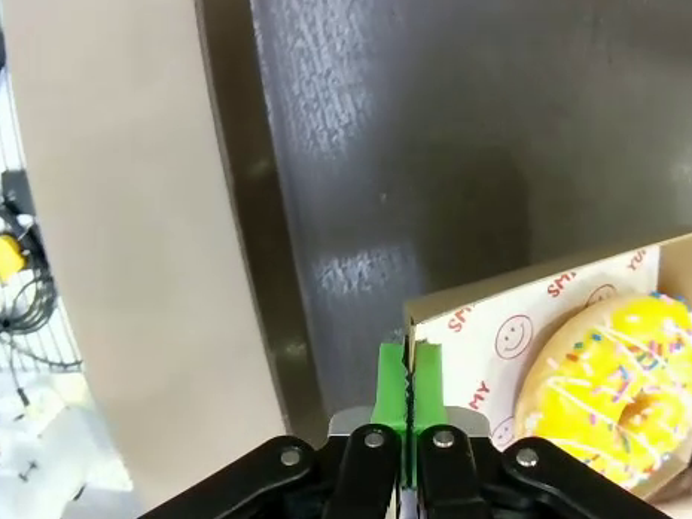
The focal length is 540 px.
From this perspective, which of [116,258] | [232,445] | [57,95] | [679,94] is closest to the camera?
[679,94]

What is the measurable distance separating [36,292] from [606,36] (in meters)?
0.782

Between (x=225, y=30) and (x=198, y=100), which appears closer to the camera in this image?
(x=225, y=30)

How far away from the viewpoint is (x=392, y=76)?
42.9 cm

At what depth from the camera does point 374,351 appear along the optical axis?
0.525 m

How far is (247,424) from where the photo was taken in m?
0.578

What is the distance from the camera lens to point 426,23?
409 millimetres

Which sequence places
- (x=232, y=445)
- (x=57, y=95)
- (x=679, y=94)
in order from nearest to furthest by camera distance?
(x=679, y=94) < (x=57, y=95) < (x=232, y=445)

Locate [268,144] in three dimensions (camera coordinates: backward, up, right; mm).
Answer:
(-457, 98, -68)

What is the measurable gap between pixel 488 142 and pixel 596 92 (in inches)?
4.18

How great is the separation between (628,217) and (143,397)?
0.545m

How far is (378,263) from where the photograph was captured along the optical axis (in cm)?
49.0

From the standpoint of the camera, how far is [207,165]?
0.478m

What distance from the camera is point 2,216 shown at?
644mm

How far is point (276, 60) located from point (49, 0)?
24.5 centimetres

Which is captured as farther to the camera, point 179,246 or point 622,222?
point 179,246

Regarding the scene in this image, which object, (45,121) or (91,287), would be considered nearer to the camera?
(45,121)

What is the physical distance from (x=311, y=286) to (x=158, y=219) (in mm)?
162

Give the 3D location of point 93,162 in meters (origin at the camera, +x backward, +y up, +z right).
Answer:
(-0.484, 0.091, -0.249)

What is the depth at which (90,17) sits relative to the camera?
17.05 inches

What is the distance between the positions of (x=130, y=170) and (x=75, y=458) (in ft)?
1.646

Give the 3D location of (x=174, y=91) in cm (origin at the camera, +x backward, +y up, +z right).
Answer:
(-45.5, 14.9, -15.6)

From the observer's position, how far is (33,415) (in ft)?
2.342
